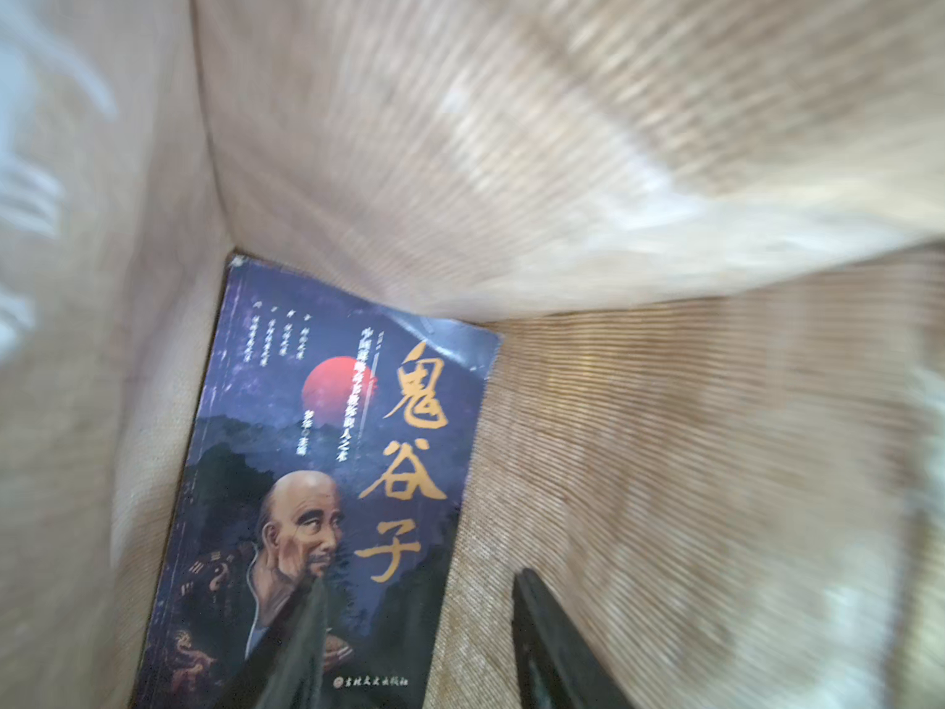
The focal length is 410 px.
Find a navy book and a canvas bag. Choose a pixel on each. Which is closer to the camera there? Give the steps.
Navy book: pixel (328, 457), depth ≈ 20.8 cm
Canvas bag: pixel (501, 151), depth ≈ 6.1 cm
Depths: 6.1 < 20.8
Closer to the camera: canvas bag
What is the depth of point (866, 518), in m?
0.087
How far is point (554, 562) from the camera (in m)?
0.163
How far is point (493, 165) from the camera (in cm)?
6.4
